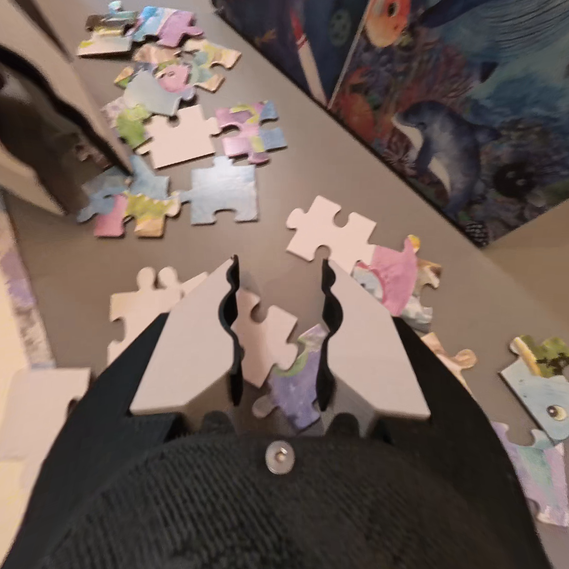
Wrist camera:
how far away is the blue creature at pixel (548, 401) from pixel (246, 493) It's about 19.5 centimeters.
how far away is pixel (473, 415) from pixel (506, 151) It's about 14.8 centimeters.
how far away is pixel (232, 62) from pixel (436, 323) It's about 25.7 centimeters.
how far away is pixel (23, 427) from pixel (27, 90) It's about 21.0 centimeters.
